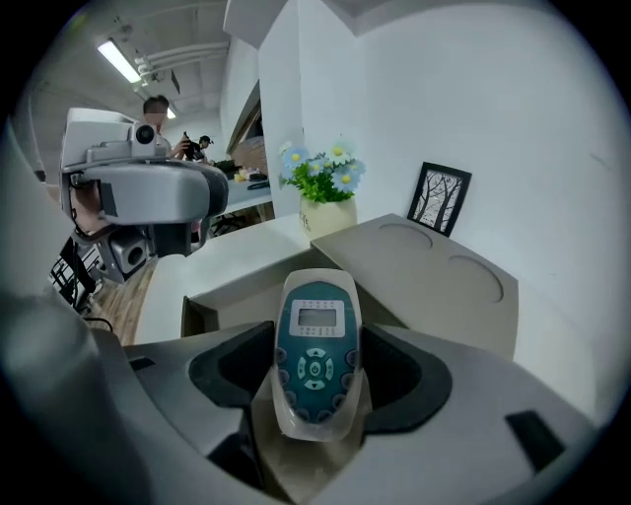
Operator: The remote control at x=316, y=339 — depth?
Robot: About 8 cm.
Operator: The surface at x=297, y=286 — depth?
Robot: About 10 cm.
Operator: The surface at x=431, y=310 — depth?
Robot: About 11 cm.
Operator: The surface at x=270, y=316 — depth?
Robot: About 16 cm.
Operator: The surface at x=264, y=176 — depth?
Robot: About 105 cm.
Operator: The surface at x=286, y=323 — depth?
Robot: About 9 cm.
